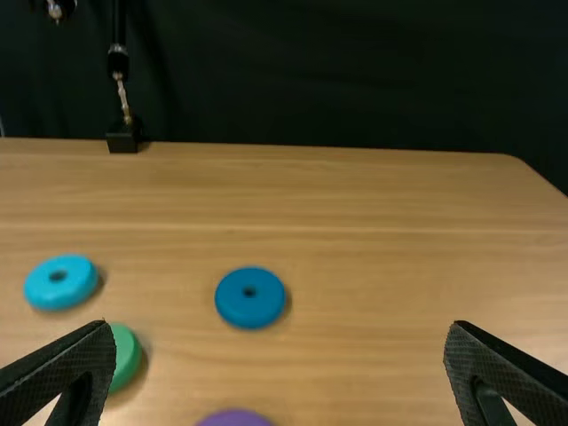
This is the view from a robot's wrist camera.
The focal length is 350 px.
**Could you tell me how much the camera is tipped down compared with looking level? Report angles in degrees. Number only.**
37

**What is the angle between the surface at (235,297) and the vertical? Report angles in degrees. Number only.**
89

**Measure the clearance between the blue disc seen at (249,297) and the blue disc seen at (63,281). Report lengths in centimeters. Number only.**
12.0

